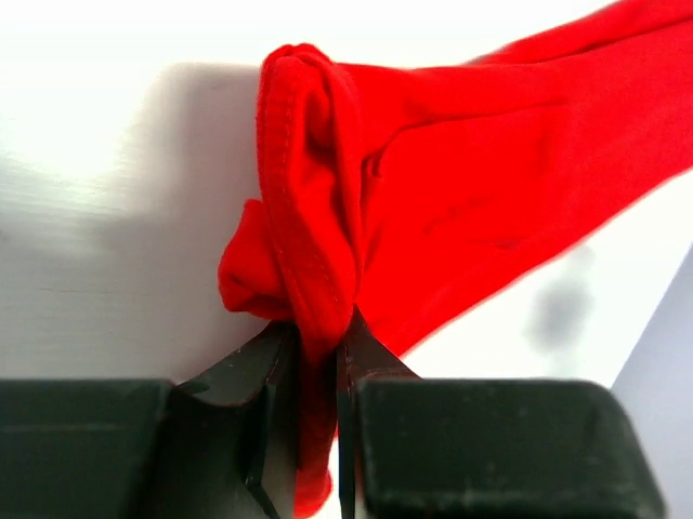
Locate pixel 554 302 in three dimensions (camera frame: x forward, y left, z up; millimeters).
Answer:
(390, -200, -36)

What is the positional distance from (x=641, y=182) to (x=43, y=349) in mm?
398

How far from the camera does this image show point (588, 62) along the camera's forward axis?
0.743 feet

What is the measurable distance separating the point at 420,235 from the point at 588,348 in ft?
1.46

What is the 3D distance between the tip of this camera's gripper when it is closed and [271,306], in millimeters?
26

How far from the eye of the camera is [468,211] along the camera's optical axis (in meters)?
0.21

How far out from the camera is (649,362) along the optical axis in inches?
29.57

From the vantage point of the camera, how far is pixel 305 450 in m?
0.12

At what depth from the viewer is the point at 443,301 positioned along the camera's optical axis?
0.24 meters

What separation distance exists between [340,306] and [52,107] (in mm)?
95

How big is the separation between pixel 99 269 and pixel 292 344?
76 millimetres

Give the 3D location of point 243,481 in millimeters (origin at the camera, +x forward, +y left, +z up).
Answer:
(63, 14, -33)

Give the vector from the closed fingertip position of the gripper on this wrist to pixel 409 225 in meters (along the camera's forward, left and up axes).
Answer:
(0.040, -0.037, 0.034)

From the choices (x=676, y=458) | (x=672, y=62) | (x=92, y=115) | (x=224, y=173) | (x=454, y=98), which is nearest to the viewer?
(x=92, y=115)

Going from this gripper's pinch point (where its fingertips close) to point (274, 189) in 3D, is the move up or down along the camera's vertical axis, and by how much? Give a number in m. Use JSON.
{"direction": "up", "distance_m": 0.038}

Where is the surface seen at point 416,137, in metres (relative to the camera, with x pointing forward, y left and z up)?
(0.168, -0.031, 0.050)

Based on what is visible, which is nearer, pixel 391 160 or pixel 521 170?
pixel 391 160

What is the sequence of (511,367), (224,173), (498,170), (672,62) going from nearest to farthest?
(224,173) → (498,170) → (672,62) → (511,367)

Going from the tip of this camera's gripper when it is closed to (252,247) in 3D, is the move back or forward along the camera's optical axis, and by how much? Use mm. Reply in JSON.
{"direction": "back", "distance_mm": 26}

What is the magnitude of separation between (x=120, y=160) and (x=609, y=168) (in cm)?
30.3

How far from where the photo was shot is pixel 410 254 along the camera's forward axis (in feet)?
0.65

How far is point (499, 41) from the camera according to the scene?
20.9cm

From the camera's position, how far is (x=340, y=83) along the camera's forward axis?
13.4 cm

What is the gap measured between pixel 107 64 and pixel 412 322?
178mm

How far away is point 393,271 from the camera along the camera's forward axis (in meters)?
0.20

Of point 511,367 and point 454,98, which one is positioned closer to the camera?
point 454,98

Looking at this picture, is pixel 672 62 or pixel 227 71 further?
pixel 672 62
